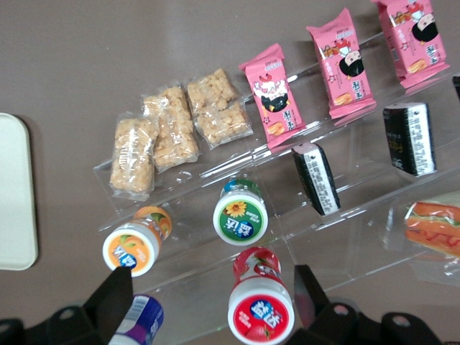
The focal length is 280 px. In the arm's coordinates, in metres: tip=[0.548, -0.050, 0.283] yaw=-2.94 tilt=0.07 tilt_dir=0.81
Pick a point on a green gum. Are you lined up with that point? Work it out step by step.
Green gum: pixel (241, 218)
Where the gripper would land: (230, 206)
Offset right in the picture ≈ 0.010 m
Offset up in the picture ≈ -0.012 m
Picture right, in the arm's axes = (cos(yaw), sin(yaw)) = (cos(-2.94), sin(-2.94)) = (-0.980, -0.200)
Picture up, in the arm's axes = (-sin(yaw), cos(yaw)) = (0.200, -0.980)
Move = offset right * picture right + offset up * picture up = 0.010 * (-0.980, -0.200) + (-0.012) * (0.200, -0.980) = (-0.012, 0.010) m
New position = tip + move = (0.548, -0.050) + (-0.012, 0.010) = (0.536, -0.040) m
Distance to move = sqrt((-0.012)^2 + 0.010^2) = 0.016 m
Lined up (within 0.02 m)? 0.016 < 0.02, so yes
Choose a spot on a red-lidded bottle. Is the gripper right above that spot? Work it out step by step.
Red-lidded bottle: pixel (261, 307)
Where the gripper would land: (230, 206)
Offset right in the picture ≈ 0.027 m
Offset up in the picture ≈ -0.068 m
Picture right, in the arm's axes = (cos(yaw), sin(yaw)) = (cos(-2.94), sin(-2.94)) = (-0.980, -0.200)
Picture up, in the arm's axes = (-sin(yaw), cos(yaw)) = (0.200, -0.980)
Move = offset right * picture right + offset up * picture up = 0.027 * (-0.980, -0.200) + (-0.068) * (0.200, -0.980) = (-0.040, 0.061) m
New position = tip + move = (0.548, -0.050) + (-0.040, 0.061) = (0.508, 0.011) m
Distance to move = sqrt((-0.040)^2 + 0.061^2) = 0.073 m
Lined up (within 0.02 m)? 0.073 >= 0.02, so no
